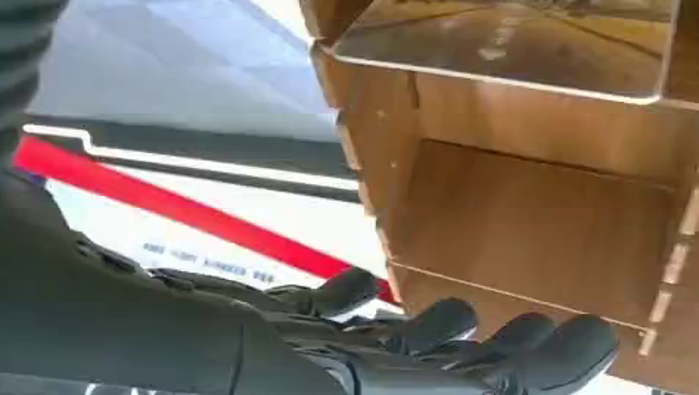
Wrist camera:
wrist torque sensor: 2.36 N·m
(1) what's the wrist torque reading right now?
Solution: 2.36 N·m
(2) How far off is the box at column 530, row 236 from whoever took this picture? Answer in millimetres.
Solution: Approx. 255 mm
(3) Guess how far the spot at column 471, row 235 is from the lens. Answer in millimetres.
Solution: Approx. 263 mm
(4) The spot at column 651, row 137 — depth? Answer in millimetres.
Solution: Approx. 218 mm
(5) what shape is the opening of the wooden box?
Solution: it's roughly rectangular.
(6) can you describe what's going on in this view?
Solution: a dark robotic hand reaches in from the lower left with its fingers stretched out near an open brown wooden box. behind the hand there's a white surface with a red strip and some blurry printed text, plus a dark band with a white line and a pale grey area further up.
(7) What's the distance to the spot at column 536, row 257 from the camera position? Answer in millimetres.
Solution: Approx. 250 mm
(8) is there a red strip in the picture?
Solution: yes, a red strip runs diagonally across the white surface.
